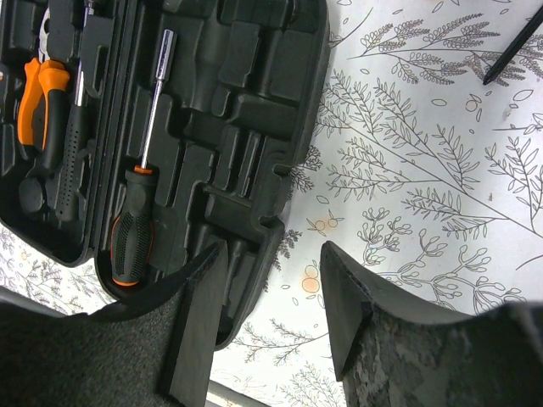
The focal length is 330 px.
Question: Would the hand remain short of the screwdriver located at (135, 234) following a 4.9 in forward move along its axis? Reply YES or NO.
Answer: NO

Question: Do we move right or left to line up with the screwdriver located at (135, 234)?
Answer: Going by the photo, left.

